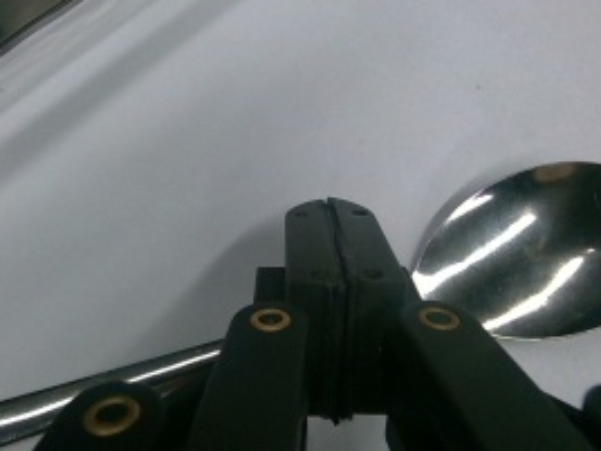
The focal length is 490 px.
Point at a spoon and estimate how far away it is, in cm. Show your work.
Position in the image: (546, 256)
Edges: (513, 175), (572, 332)
Apparent size = √((572 - 513)² + (332 - 175)²) = 168 px
True size ≈ 3.9 cm
Depth = focal length · true size / apparent size = 490 · 3.9 / 168 = 11.4 cm
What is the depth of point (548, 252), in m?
0.112
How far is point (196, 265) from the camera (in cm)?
11.7
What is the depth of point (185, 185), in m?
0.123
